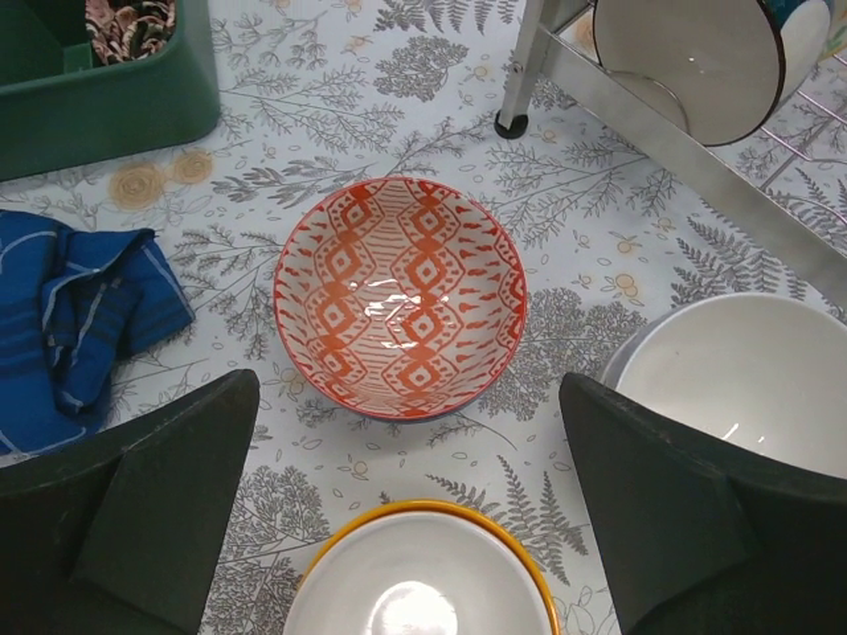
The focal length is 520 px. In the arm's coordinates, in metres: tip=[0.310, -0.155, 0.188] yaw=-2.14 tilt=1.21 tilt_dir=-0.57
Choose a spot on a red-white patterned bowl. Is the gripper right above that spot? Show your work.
Red-white patterned bowl: at (401, 283)
Spot straight below the gripper: (409, 425)
Offset right in the image ~ -0.006 m
Offset up in the image ~ 0.083 m
Image right, in the arm's axes = (cos(yaw), sin(yaw)) = (cos(-2.14), sin(-2.14)) = (-0.539, -0.842)
Image up, in the arm's axes = (-sin(yaw), cos(yaw)) = (0.842, -0.539)
Move = offset right * image right + offset up * image up = -0.006 * (-0.539, -0.842) + 0.083 * (0.842, -0.539) = (0.073, -0.040) m
New position = tip + move = (0.310, -0.155) + (0.073, -0.040) = (0.383, -0.195) m
Length of the move = sqrt(0.073**2 + (-0.040)**2) = 0.083 m
Lined up (within 0.02 m)? 0.083 >= 0.02, so no
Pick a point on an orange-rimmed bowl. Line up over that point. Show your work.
Orange-rimmed bowl: at (421, 568)
Spot straight below the gripper: (409, 425)
Offset right in the image ~ 0.006 m
Offset up in the image ~ -0.064 m
Image right, in the arm's axes = (cos(yaw), sin(yaw)) = (cos(-2.14), sin(-2.14)) = (-0.539, -0.842)
Image up, in the arm's axes = (-sin(yaw), cos(yaw)) = (0.842, -0.539)
Move = offset right * image right + offset up * image up = 0.006 * (-0.539, -0.842) + (-0.064) * (0.842, -0.539) = (-0.057, 0.029) m
New position = tip + move = (0.310, -0.155) + (-0.057, 0.029) = (0.253, -0.126) m
Length of the move = sqrt((-0.057)**2 + 0.029**2) = 0.064 m
Lined up to begin with (within 0.02 m)? 0.064 >= 0.02, so no
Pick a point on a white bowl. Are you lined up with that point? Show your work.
White bowl: at (745, 367)
Spot straight below the gripper: (409, 425)
Offset right in the image ~ 0.170 m
Offset up in the image ~ 0.034 m
Image right, in the arm's axes = (cos(yaw), sin(yaw)) = (cos(-2.14), sin(-2.14)) = (-0.539, -0.842)
Image up, in the arm's axes = (-sin(yaw), cos(yaw)) = (0.842, -0.539)
Move = offset right * image right + offset up * image up = 0.170 * (-0.539, -0.842) + 0.034 * (0.842, -0.539) = (-0.063, -0.161) m
New position = tip + move = (0.310, -0.155) + (-0.063, -0.161) = (0.247, -0.316) m
Length of the move = sqrt((-0.063)**2 + (-0.161)**2) = 0.173 m
Lined up (within 0.02 m)? 0.173 >= 0.02, so no
